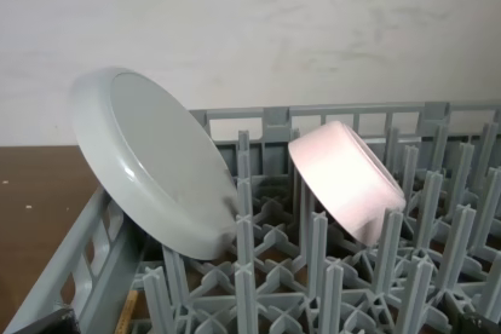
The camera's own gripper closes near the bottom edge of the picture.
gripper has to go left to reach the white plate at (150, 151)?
Yes
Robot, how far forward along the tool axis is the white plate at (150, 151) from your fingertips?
Roughly 19.2 centimetres
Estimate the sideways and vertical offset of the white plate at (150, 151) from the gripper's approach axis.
Left by 8.3 centimetres, down by 2.1 centimetres
